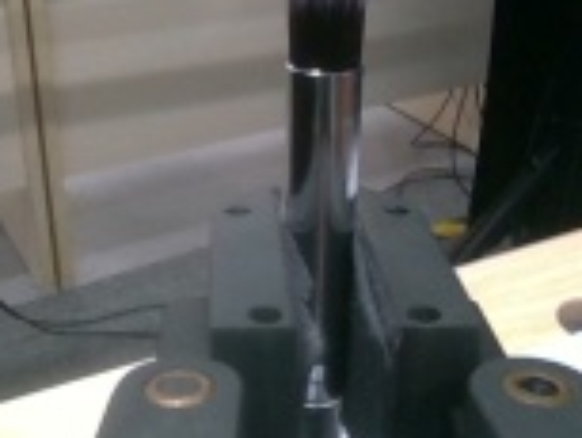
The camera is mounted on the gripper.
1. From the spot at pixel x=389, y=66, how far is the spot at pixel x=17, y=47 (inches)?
~32.1 in
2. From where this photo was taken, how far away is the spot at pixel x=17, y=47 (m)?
~1.323 m
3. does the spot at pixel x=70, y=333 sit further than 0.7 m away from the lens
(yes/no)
Yes
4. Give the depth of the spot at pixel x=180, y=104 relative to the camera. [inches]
~61.4 in
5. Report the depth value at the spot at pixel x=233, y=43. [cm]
~155.8 cm
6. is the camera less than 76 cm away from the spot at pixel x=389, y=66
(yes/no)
No
